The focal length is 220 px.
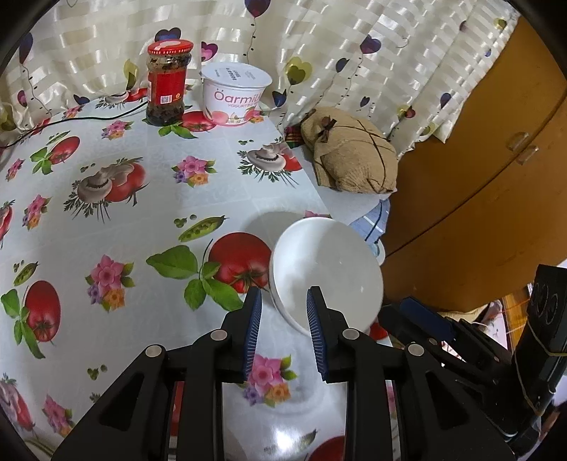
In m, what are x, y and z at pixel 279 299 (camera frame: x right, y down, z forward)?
(-0.002, 0.045, 0.154)

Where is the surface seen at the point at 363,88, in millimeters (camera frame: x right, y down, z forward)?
(256, -469, 529)

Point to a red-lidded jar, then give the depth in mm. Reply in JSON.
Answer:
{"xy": [167, 83], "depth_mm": 213}

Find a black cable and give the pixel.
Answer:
[68, 119]

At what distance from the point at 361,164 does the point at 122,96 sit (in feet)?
1.80

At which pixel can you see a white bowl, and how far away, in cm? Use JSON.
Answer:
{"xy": [328, 269], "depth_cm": 20.7}

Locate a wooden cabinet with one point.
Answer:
[478,177]

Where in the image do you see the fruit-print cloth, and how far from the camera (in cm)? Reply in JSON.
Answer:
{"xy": [116, 226], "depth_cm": 18.7}

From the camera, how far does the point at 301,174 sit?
30.3cm

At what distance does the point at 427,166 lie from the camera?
26.41 inches

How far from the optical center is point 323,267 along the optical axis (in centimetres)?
20.7

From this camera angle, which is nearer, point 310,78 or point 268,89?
point 268,89

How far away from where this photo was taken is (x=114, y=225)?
0.19 meters

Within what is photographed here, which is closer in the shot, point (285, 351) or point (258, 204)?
point (285, 351)

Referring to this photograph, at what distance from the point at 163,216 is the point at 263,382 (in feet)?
0.65

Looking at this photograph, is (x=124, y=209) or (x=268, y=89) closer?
(x=124, y=209)

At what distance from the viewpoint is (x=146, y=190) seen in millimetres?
219

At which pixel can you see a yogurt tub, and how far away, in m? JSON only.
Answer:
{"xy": [234, 94], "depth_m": 0.263}

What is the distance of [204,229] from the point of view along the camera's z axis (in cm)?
22.3

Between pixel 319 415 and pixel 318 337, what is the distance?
0.541 feet

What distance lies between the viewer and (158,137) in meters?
0.26

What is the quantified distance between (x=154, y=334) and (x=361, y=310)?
18.8 cm

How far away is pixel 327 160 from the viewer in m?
0.50
